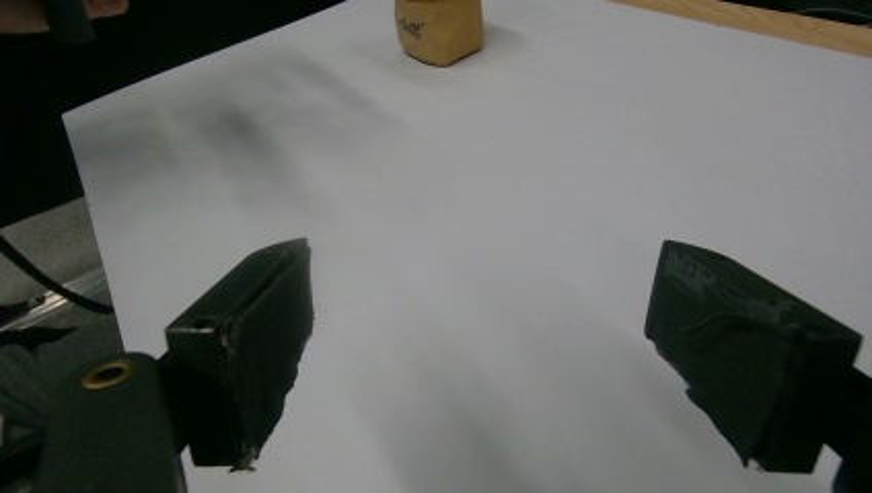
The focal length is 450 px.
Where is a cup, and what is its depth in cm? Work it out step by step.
Position in the image: (439, 31)
Edge pixels: (397, 33), (484, 33)
Apparent size = 484 - 397 = 87 px
True size ~ 8.0 cm
Distance from the camera = focal length * true size / apparent size = 450 * 8.0 / 87 = 41.4 cm
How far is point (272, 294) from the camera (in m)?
0.075
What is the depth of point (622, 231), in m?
0.244
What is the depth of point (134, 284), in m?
0.276
